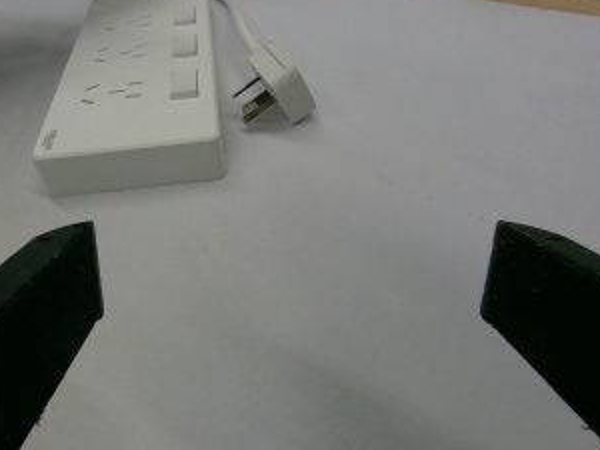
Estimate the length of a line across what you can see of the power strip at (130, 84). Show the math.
True size ≈ 8.4 cm
Edge pixels: (56, 92), (215, 77)
Apparent size = sqrt((215 - 56)^2 + (92 - 77)^2) = 160 px
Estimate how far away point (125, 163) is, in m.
0.20
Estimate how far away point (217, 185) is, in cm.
20.6
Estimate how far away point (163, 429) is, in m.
0.13
